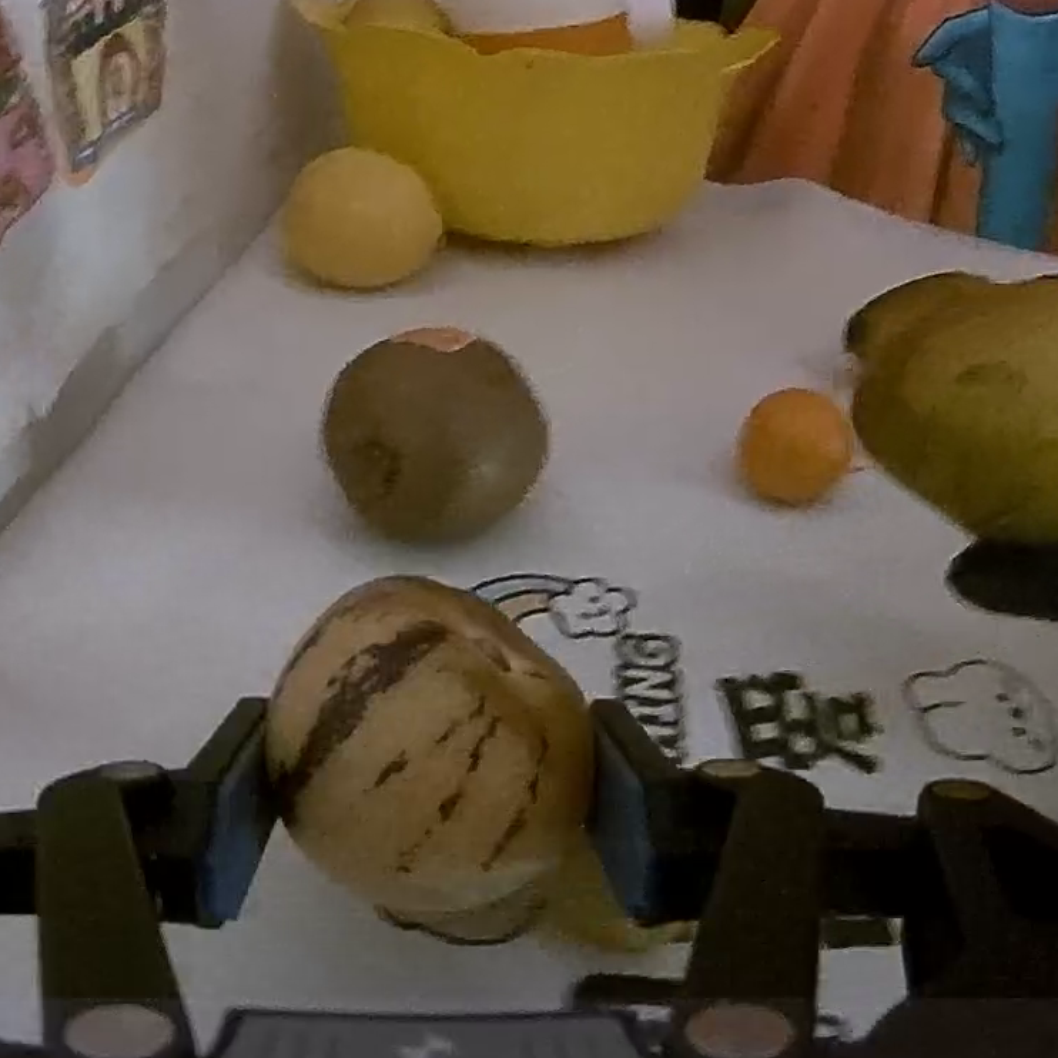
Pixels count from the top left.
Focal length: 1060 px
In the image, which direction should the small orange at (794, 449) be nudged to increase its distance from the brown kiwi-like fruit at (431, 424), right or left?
Right.
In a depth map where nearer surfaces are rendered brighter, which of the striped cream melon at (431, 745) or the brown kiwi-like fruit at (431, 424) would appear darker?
The brown kiwi-like fruit.
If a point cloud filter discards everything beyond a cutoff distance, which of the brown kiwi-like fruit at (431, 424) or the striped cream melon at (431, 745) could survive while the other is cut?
The striped cream melon.
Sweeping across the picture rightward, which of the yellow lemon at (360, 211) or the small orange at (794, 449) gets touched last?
The small orange.
